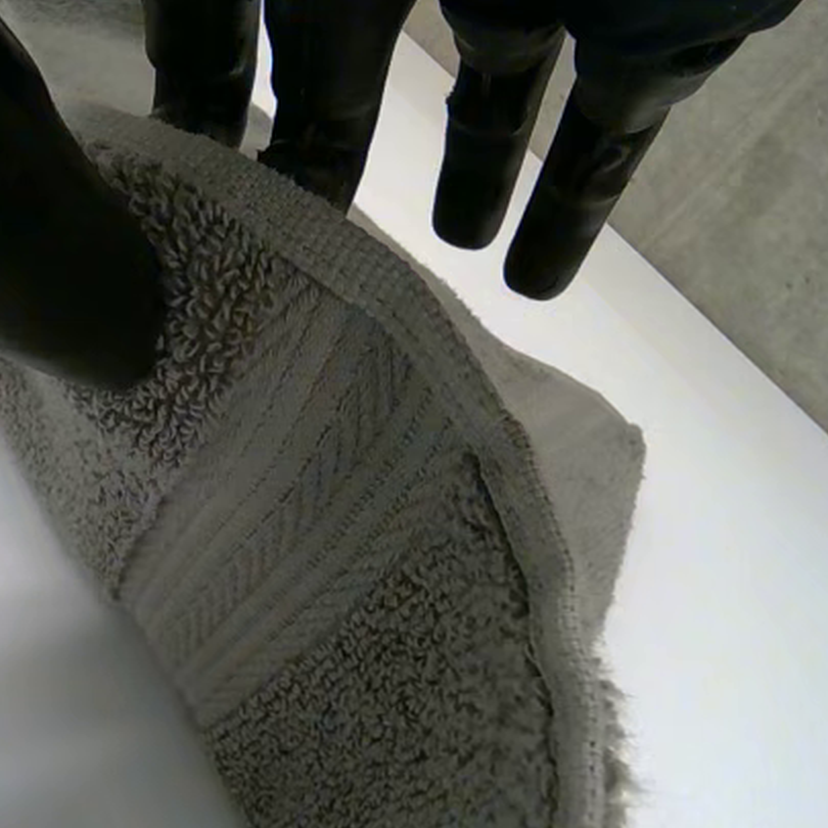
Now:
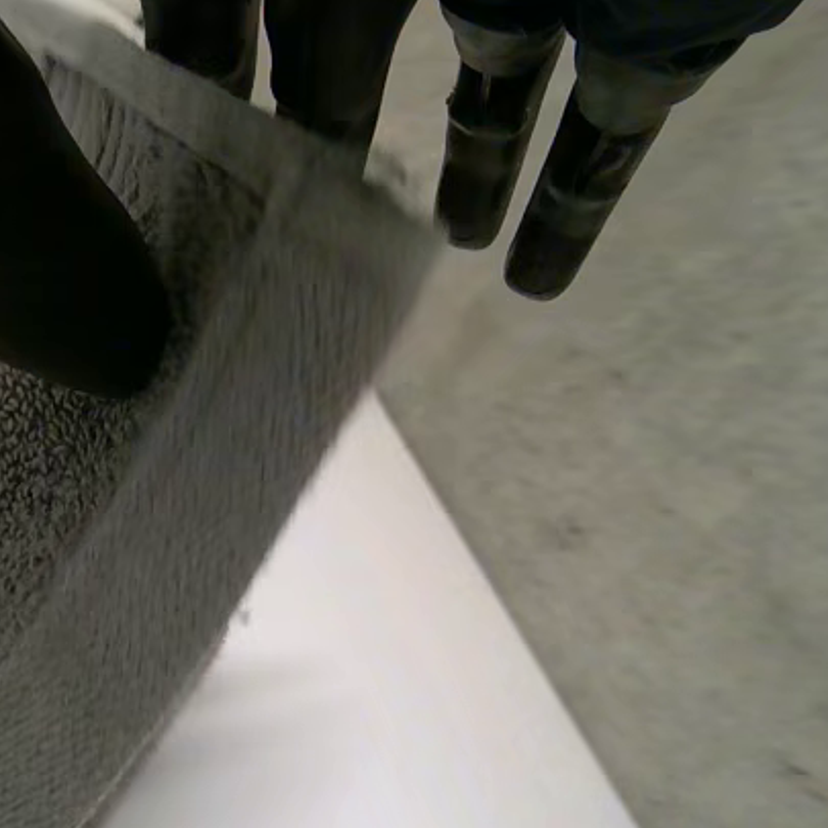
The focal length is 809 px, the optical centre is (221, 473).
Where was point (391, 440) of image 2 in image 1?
[681, 307]
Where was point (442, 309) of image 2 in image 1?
[718, 159]
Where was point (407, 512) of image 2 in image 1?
[723, 374]
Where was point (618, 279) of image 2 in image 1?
out of view
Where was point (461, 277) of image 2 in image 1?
[736, 118]
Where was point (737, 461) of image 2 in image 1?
out of view
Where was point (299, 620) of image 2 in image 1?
[668, 490]
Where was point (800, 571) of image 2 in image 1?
out of view
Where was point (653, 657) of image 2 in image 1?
out of view
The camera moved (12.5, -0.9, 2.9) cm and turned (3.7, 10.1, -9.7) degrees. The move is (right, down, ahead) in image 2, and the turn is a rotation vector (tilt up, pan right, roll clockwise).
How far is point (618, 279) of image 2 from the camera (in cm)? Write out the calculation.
In image 1: out of view, so can't triangulate
Depth by eye ≈ 59.8 cm
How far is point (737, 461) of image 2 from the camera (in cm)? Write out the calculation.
In image 1: out of view, so can't triangulate
Depth by eye ≈ 53.9 cm
